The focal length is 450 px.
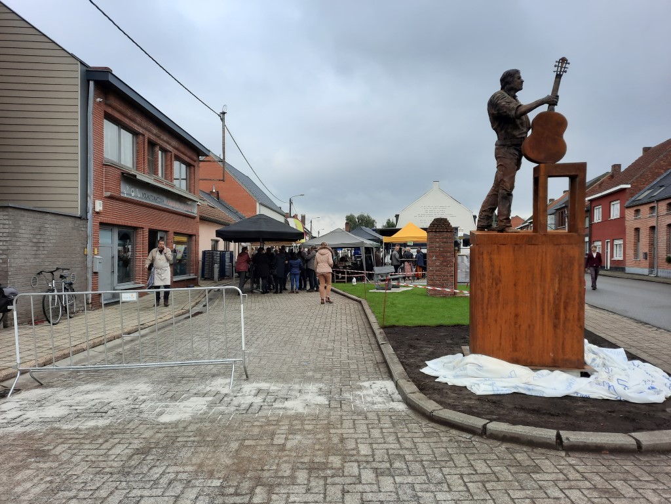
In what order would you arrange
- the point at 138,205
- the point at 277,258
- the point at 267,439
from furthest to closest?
the point at 277,258, the point at 138,205, the point at 267,439

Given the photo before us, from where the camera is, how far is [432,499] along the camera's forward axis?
286 centimetres

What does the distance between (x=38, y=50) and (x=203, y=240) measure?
48.7 feet

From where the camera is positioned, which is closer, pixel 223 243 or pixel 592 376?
pixel 592 376

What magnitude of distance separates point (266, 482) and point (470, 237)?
4101mm

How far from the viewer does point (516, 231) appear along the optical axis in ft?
19.0

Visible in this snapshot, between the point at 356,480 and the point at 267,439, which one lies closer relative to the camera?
the point at 356,480

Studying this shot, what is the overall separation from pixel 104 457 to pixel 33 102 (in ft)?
36.9

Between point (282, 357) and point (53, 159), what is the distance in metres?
8.86

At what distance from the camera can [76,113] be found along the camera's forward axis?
11.5 meters

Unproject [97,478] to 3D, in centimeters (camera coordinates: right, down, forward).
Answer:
(-164, 156, 313)

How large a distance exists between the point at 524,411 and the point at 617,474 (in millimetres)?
1054

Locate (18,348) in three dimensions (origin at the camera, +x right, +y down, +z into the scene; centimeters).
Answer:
(-375, 113, 535)

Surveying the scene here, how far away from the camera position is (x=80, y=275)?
11500 millimetres

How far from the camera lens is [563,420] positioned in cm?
397

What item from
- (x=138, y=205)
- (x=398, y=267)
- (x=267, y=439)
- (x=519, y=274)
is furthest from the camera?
(x=398, y=267)

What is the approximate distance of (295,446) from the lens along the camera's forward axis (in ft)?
11.9

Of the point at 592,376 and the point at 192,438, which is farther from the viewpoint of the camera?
the point at 592,376

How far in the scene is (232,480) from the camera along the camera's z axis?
122 inches

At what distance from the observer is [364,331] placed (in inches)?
354

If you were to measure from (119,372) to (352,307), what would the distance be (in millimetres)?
7533

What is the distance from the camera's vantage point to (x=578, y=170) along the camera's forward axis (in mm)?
5410

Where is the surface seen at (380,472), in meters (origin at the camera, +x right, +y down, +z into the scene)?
(0.32, 1.55, 3.20)
